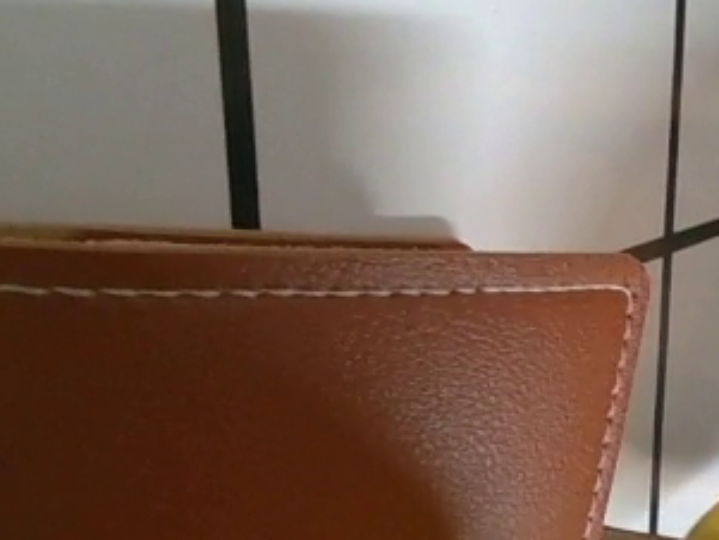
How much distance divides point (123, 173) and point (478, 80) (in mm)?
55

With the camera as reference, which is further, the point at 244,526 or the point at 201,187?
the point at 201,187

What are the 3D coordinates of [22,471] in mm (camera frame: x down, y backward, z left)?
(15, -74, 25)

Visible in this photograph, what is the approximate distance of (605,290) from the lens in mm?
95

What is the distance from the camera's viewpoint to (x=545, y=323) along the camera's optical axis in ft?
0.299

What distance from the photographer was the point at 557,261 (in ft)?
0.300

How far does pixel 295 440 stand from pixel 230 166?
0.035m

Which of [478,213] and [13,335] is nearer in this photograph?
[13,335]

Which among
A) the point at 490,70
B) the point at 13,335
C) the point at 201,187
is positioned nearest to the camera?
the point at 13,335

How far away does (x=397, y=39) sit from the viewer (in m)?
0.119

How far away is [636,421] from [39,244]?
0.449 ft

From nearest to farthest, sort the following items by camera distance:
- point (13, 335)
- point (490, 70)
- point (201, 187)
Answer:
1. point (13, 335)
2. point (201, 187)
3. point (490, 70)

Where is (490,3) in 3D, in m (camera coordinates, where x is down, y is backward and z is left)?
(-0.037, -0.131, -0.018)

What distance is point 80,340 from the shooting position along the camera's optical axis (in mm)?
73

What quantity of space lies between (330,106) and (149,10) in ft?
0.081

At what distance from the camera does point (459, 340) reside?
0.284 feet

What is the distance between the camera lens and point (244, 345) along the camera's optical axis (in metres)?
0.078

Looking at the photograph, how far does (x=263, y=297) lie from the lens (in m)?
0.078

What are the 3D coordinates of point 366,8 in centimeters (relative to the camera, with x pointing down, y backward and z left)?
(-3.1, -11.5, -0.1)

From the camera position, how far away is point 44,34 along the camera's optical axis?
0.089m

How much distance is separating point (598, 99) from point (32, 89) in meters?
0.094

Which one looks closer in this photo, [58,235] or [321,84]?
[58,235]
